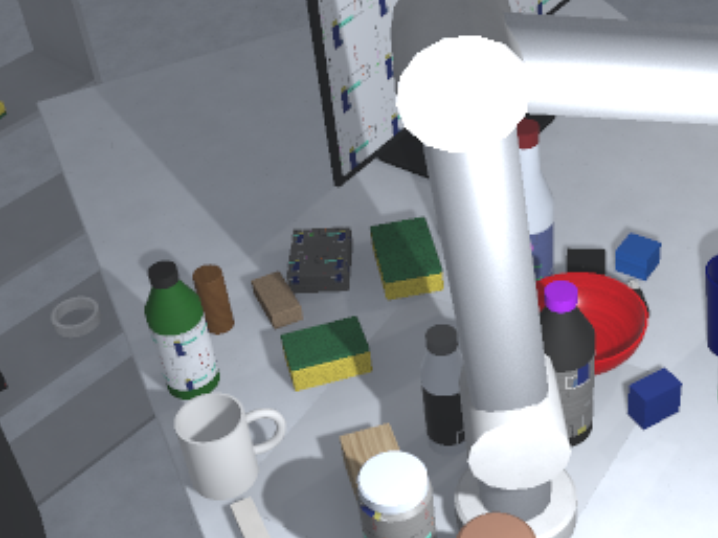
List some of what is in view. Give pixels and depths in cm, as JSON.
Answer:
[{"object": "bottle", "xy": [181, 333], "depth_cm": 121.2}, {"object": "block", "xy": [637, 256], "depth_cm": 132.6}]

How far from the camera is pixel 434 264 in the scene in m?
1.351

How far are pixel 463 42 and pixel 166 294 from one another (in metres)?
0.556

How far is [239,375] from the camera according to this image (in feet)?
4.241

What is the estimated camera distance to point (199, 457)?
1121mm

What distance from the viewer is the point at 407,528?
3.230ft

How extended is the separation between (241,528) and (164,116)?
0.787 metres

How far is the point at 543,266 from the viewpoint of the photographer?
1.277 meters

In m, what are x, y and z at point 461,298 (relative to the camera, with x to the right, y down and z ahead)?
(0.078, 0.023, 0.899)

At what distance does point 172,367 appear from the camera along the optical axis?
1243 mm

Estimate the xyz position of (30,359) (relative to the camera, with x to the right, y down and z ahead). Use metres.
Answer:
(-0.620, 0.171, 2.241)

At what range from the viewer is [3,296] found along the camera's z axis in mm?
2817

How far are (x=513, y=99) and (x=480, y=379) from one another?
0.277 meters

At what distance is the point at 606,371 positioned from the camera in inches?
47.28
